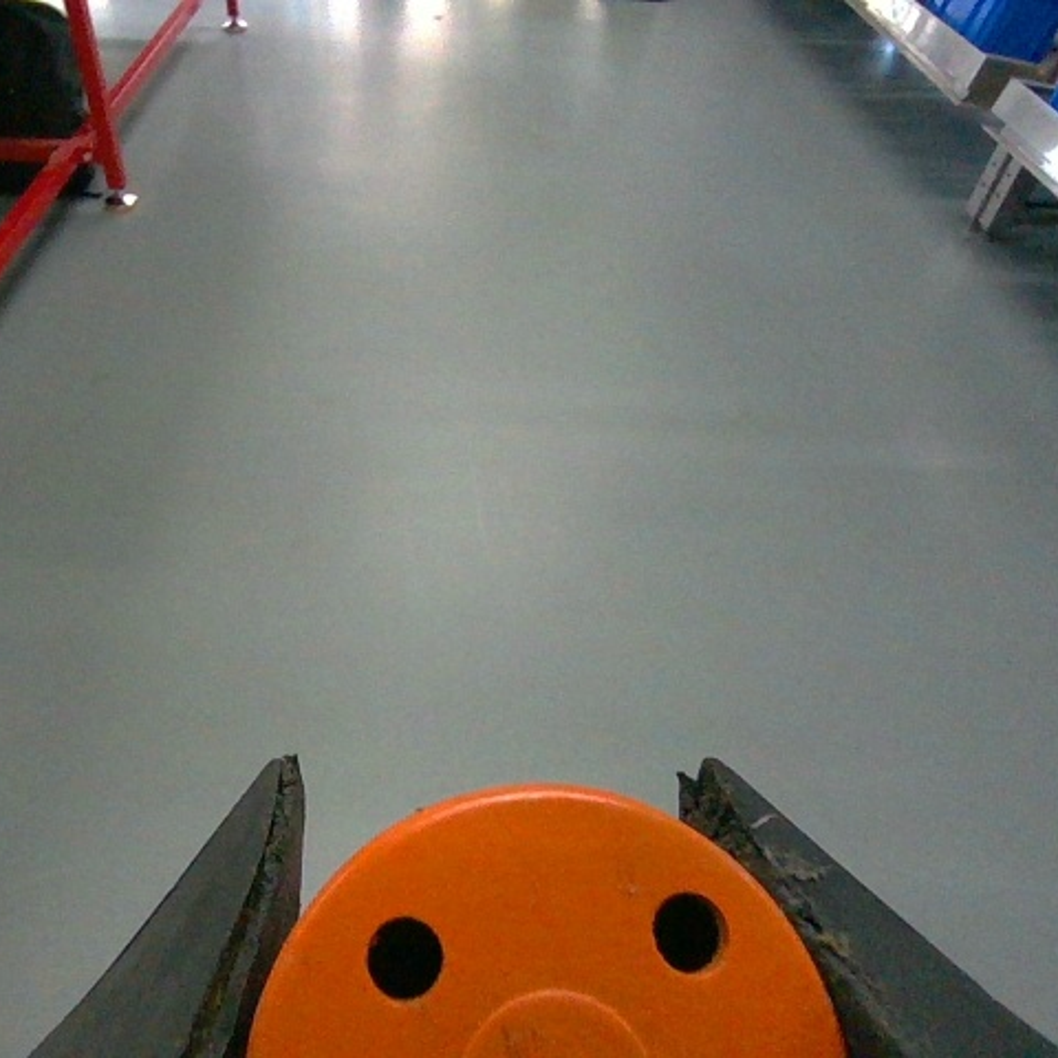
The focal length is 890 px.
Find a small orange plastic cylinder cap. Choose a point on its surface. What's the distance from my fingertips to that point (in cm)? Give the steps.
Where the fingertips would meet: at (483, 750), depth ≈ 10.1 cm
Small orange plastic cylinder cap: at (523, 920), depth ≈ 6.9 cm
Ahead = object depth - fingertip depth = 6.9 - 10.1 = -3.2 cm
Right of the fingertips ≈ 0.0 cm
Down from the fingertips ≈ 0.6 cm
Distance = sqrt(ahead^2 + right^2 + down^2) = sqrt((-3.2)^2 + 0.0^2 + 0.6^2) = 3.3 cm
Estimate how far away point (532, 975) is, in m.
0.068
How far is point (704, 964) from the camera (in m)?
0.071
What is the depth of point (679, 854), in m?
0.072
